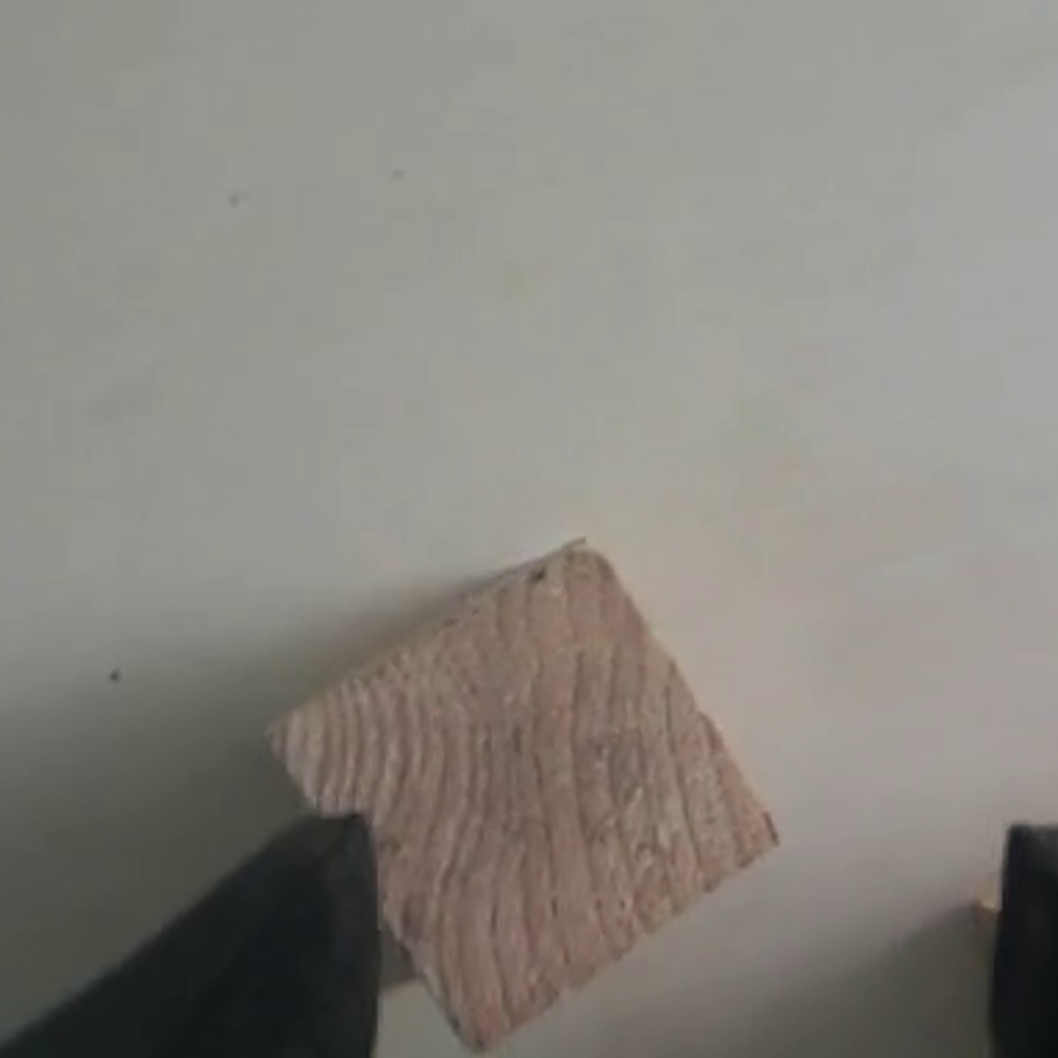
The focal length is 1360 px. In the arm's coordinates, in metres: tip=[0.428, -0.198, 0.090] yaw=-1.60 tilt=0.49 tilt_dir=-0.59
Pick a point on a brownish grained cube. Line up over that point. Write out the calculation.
Brownish grained cube: pixel (542, 778)
Spot straight below the gripper: (577, 830)
Gap right in the image ≈ -0.005 m
Gap up in the image ≈ 0.007 m
Image right, in the arm's axes = (cos(yaw), sin(yaw)) = (cos(-1.60), sin(-1.60)) = (-0.029, -1.000)
Image up, in the arm's axes = (-sin(yaw), cos(yaw)) = (1.000, -0.029)
Move = gap right × image right + gap up × image up = -0.005 × (-0.029, -1.000) + 0.007 × (1.000, -0.029) = (0.007, 0.005) m
New position = tip + move = (0.428, -0.198) + (0.007, 0.005) = (0.435, -0.193) m
Length of the move = √(0.007² + 0.005²) = 0.009 m
Already lined up (within 0.02 m)? 0.009 < 0.02, so yes
